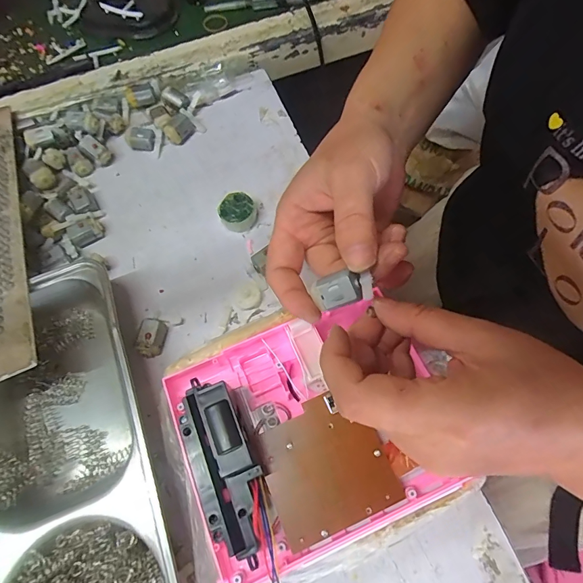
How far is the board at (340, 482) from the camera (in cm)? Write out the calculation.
Edge pixels: (303, 404), (360, 522)
Real size ≈ 8.0 cm
Apparent size = √((360 - 303)² + (522 - 404)²) = 131 px
Focal length ≈ 390 px
Distance from the camera = focal length · real size / apparent size = 390 · 8.0 / 131 = 23.8 cm
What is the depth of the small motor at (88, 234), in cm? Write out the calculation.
Edge pixels: (70, 240), (101, 222)
Real size ≈ 3.3 cm
Apparent size = √((101 - 70)² + (240 - 222)²) = 36 px
Distance from the camera = focal length · real size / apparent size = 390 · 3.3 / 36 = 35.8 cm
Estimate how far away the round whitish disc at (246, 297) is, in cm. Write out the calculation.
Edge pixels: (233, 296), (263, 296)
Real size ≈ 2.5 cm
Apparent size = 263 - 233 = 30 px
Distance from the camera = focal length · real size / apparent size = 390 · 2.5 / 30 = 32.5 cm
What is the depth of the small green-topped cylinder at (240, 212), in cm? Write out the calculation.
Edge pixels: (237, 191), (237, 233)
Real size ≈ 3.8 cm
Apparent size = 233 - 191 = 42 px
Distance from the camera = focal length · real size / apparent size = 390 · 3.8 / 42 = 35.3 cm
